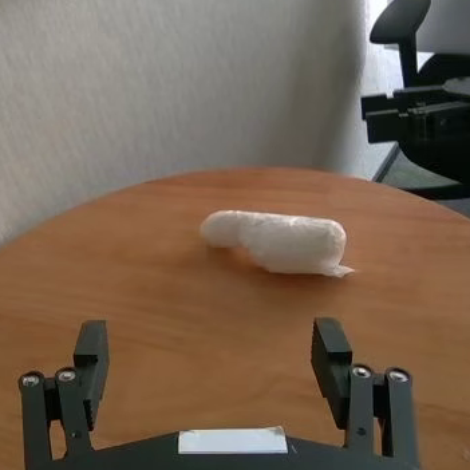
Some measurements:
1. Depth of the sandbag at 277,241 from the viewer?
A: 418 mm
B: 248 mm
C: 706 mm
A
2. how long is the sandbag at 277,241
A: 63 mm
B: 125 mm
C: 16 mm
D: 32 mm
B
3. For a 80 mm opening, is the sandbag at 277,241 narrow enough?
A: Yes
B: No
A
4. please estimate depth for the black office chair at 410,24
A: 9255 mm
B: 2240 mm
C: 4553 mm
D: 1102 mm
D
